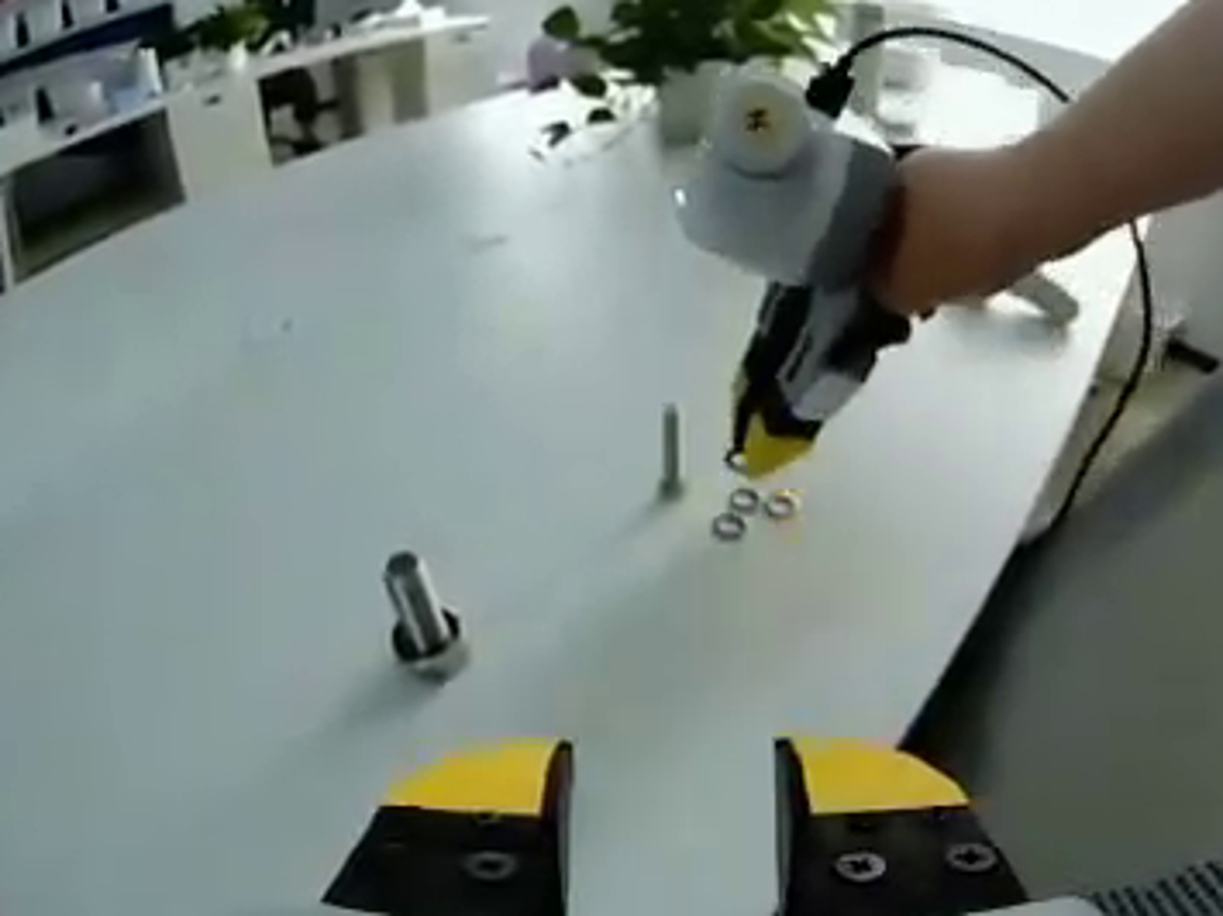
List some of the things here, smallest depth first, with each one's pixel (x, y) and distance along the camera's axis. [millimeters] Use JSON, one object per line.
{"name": "metal bolt", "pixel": [411, 597], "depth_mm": 291}
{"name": "green potted plant", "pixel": [225, 29], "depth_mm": 2587}

